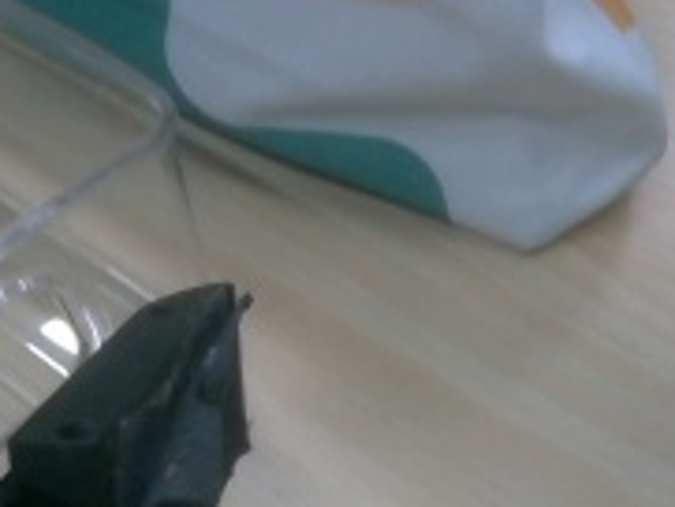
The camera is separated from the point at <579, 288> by 22.1cm.
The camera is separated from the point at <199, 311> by 9.3cm.
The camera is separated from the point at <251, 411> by 20.2cm.
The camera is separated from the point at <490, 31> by 19.3cm.
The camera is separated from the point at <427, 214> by 24.0cm.
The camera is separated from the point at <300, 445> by 19.5cm.
